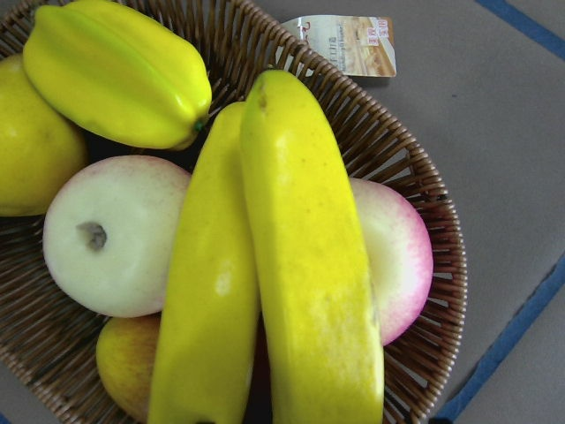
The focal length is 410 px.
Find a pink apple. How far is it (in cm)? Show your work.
Position in the image: (112, 218)
Opposite edges: (93, 310), (126, 155)
Span in pixels = sqrt((126 - 93)**2 + (310 - 155)**2) = 158 px
Real span ~ 7.2 cm
Depth = focal length * real span / span in pixels = 410 * 7.2 / 158 = 18.7 cm
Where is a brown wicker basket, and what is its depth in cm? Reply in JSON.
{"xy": [48, 333], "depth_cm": 23.0}
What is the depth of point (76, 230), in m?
0.179
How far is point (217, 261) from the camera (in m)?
0.134
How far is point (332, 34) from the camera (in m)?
0.248
